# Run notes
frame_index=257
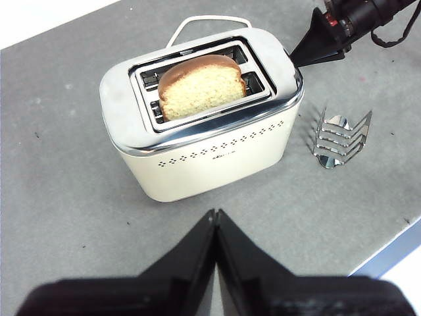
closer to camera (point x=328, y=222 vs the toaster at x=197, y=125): toaster at x=197, y=125
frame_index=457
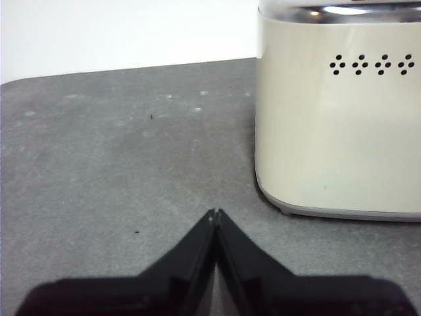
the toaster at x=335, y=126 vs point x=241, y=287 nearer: point x=241, y=287
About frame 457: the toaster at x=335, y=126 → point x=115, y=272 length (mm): 205
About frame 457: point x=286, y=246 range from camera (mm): 254
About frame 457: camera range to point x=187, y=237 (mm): 103
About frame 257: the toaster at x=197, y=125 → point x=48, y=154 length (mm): 356
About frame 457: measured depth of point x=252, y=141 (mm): 401
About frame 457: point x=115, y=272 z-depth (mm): 245
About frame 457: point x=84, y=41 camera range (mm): 672
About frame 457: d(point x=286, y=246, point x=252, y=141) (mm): 176
